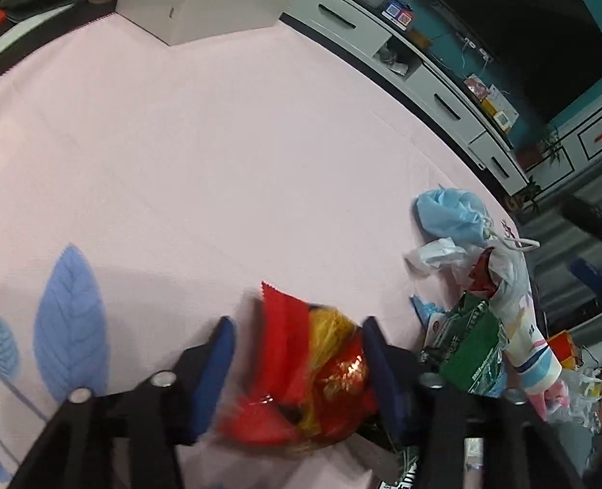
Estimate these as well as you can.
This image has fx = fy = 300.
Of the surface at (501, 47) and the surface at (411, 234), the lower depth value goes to the surface at (411, 234).
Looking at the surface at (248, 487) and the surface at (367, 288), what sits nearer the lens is the surface at (248, 487).
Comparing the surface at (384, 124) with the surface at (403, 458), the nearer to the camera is the surface at (403, 458).
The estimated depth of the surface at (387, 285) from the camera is 196 millimetres.
